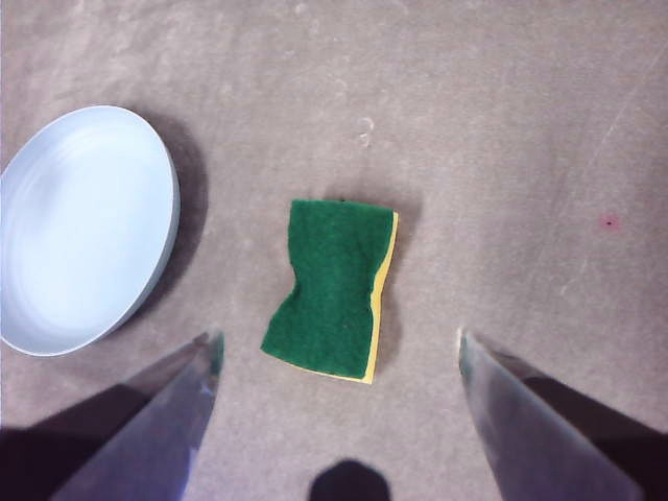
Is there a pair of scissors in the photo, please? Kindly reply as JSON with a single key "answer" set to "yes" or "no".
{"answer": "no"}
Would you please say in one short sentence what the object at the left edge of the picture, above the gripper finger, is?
It is a pale, shallow bowl or dish.
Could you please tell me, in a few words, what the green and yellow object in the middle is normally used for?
Scrubbing and cleaning
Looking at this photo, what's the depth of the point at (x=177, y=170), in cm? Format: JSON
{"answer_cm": 37.6}
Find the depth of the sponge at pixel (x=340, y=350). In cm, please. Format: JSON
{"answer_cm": 26.1}
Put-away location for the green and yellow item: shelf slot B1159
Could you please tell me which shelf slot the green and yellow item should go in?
Shelf slot B1159
